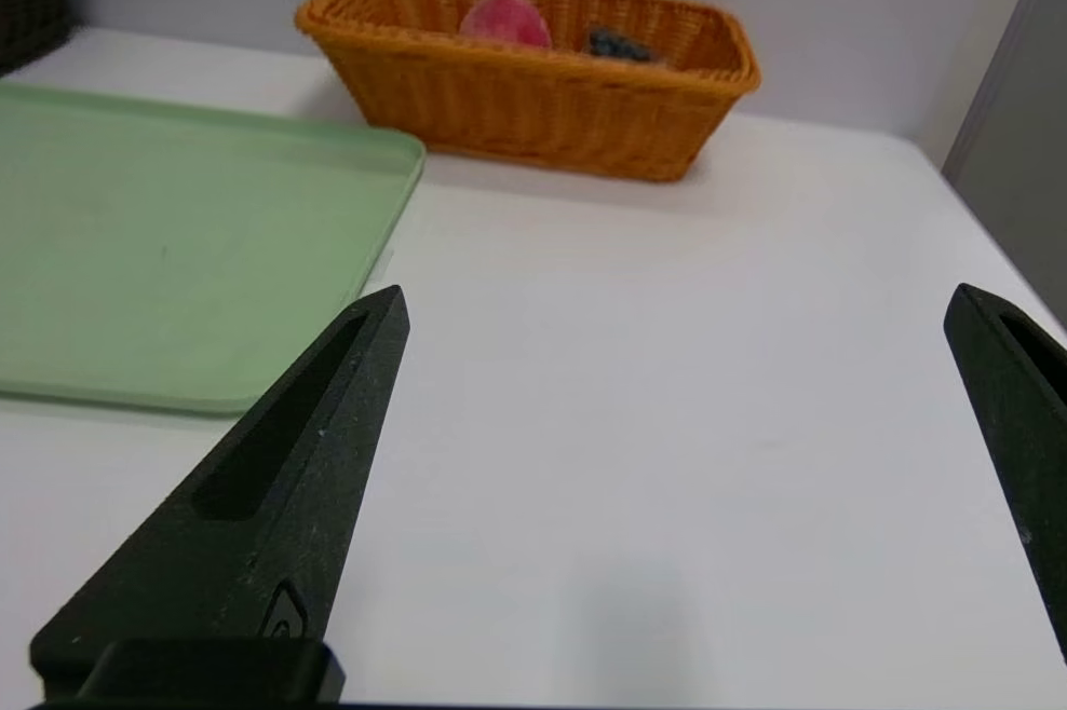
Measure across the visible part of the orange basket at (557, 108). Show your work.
Physical span ≈ 25.3 cm
Edges: (313, 38), (734, 101)
Apparent span = sqrt((734 - 313)^2 + (101 - 38)^2) = 426 px
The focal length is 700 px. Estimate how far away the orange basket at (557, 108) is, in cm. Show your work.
Distance = focal length * physical span / apparent span = 700 * 25.3 / 426 = 41.6 cm
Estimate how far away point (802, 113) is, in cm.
63.4
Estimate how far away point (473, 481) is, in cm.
27.1
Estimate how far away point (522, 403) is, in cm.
30.8
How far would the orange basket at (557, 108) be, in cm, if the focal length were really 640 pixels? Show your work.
Distance = focal length * physical span / apparent span = 640 * 25.3 / 426 = 38.0 cm
